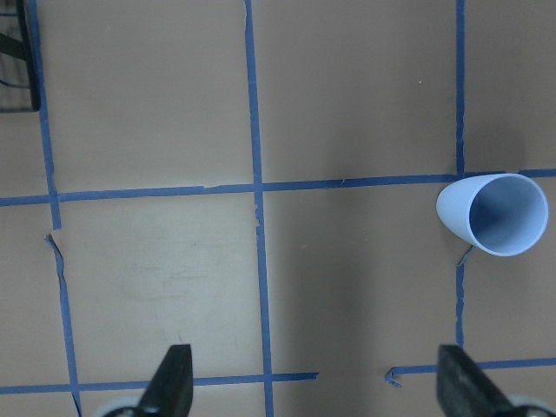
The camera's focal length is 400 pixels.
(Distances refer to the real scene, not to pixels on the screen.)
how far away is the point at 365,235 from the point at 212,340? 0.225 m
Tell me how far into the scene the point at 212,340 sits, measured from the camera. 0.493 m
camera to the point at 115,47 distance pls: 0.453 m
